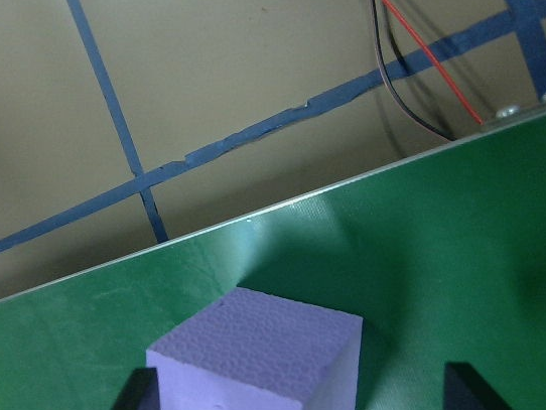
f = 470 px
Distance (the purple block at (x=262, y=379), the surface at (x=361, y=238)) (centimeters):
7
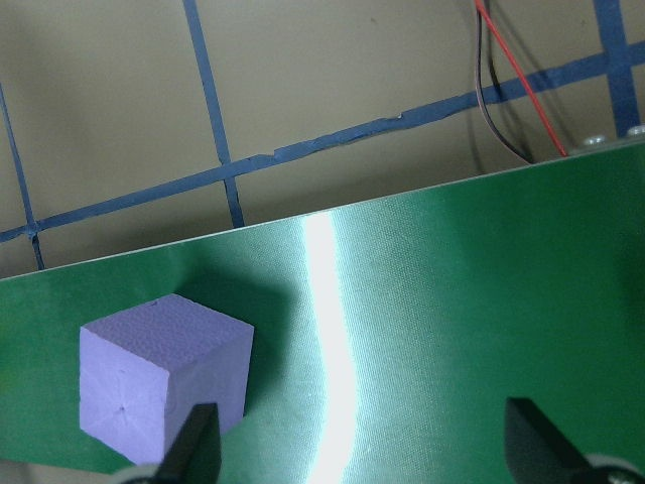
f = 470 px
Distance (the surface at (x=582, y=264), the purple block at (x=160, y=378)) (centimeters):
18
